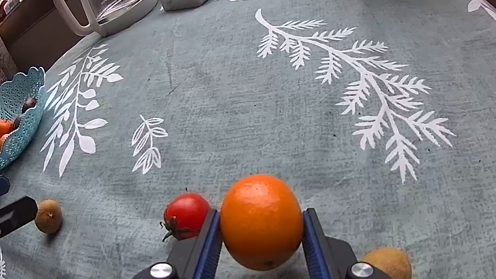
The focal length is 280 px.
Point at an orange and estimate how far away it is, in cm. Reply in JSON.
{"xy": [260, 211], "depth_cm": 10.4}
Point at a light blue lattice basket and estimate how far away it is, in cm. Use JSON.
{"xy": [33, 88], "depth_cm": 35.5}
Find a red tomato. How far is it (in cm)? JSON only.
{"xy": [186, 213], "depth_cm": 14.5}
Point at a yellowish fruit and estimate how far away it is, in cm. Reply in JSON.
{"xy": [390, 261], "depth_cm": 10.0}
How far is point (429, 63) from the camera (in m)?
0.196
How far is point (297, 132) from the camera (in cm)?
18.7
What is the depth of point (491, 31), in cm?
19.8
